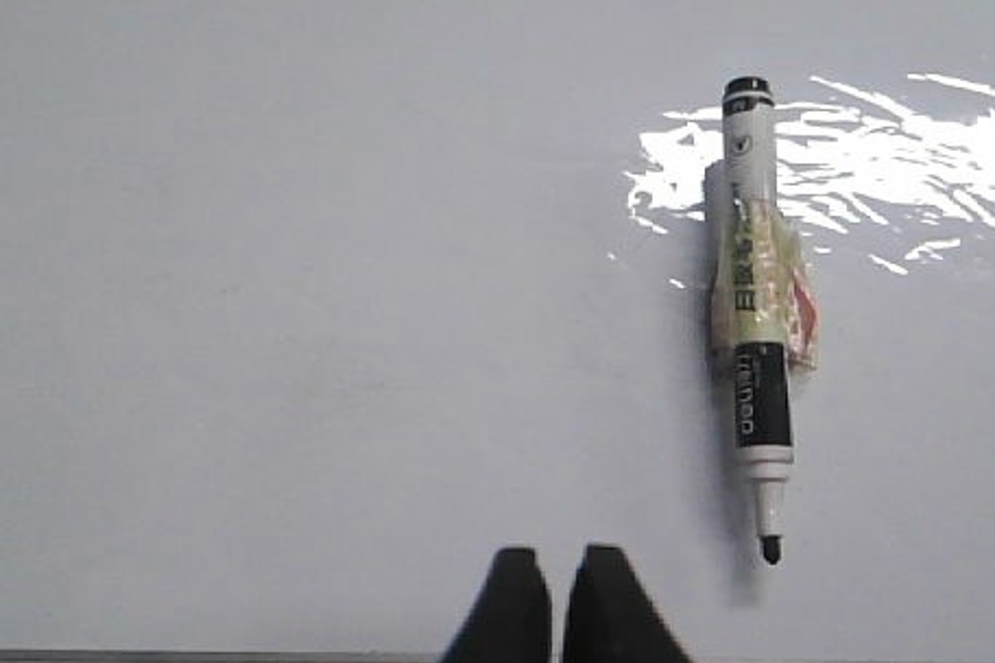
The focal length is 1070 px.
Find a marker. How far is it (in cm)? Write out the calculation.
Pixel: (749, 145)
Opposite edges: (750, 77), (769, 561)
Size in pixels = √((769 − 750)² + (561 − 77)²) = 484 px
Real size ≈ 13.4 cm
Distance from the camera = focal length × real size / size in pixels = 1070 × 13.4 / 484 = 29.6 cm
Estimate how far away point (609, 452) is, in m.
0.300
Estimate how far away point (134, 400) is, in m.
0.304
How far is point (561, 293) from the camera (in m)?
0.317
